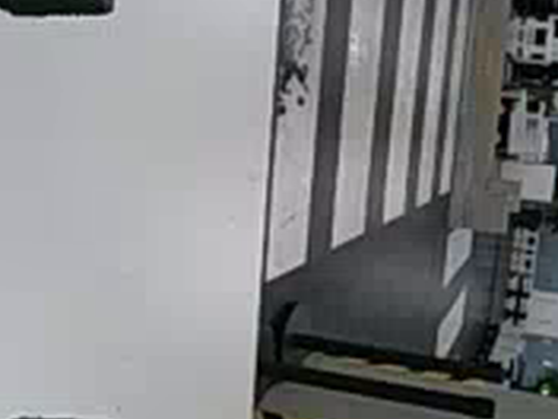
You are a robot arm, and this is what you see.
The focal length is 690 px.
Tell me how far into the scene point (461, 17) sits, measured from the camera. 5.71m
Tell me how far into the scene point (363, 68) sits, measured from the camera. 3.36m
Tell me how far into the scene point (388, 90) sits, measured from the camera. 3.84m
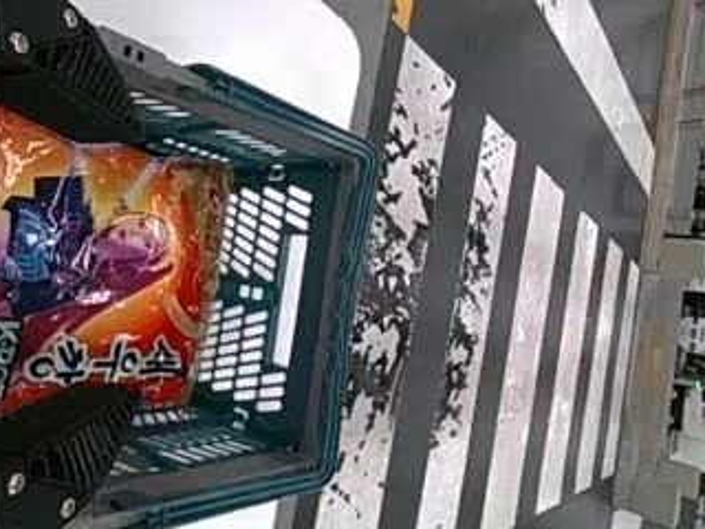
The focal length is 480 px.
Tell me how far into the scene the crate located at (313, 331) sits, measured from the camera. 0.29m
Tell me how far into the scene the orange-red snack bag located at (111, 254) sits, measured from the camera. 0.26m
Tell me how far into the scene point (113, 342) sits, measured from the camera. 0.26m
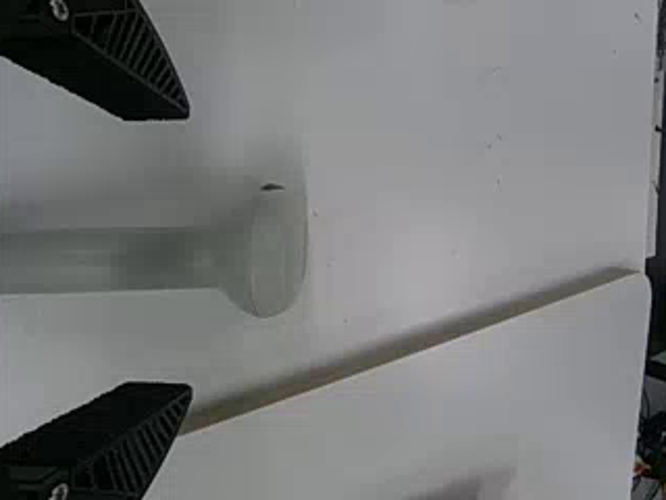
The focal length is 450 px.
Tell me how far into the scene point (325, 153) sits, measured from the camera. 0.29m
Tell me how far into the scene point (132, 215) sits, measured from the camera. 0.25m
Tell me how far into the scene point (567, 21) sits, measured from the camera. 0.37m
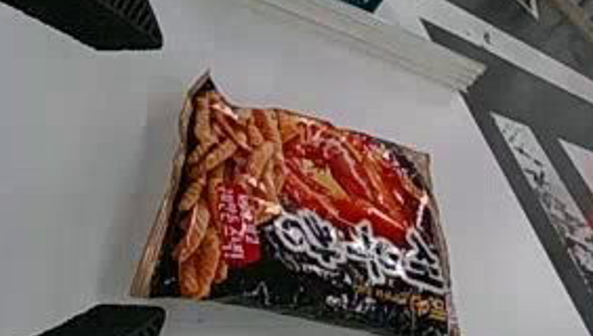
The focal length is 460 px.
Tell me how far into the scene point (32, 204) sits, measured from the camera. 0.24m
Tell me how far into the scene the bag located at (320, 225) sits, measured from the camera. 0.29m
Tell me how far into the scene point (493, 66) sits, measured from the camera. 3.24m
